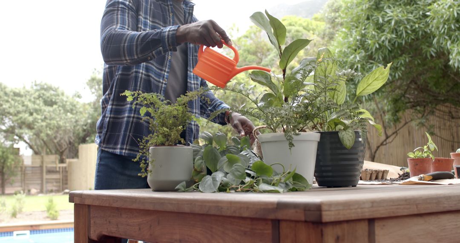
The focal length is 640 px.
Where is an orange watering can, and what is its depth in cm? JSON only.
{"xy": [219, 66], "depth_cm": 248.5}
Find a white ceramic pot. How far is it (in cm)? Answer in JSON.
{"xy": [293, 155], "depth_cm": 214.2}
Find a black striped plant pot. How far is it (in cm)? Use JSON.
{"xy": [338, 160], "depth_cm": 226.7}
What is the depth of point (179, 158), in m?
2.131
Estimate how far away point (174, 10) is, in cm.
332.7
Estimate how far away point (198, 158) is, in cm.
216.7
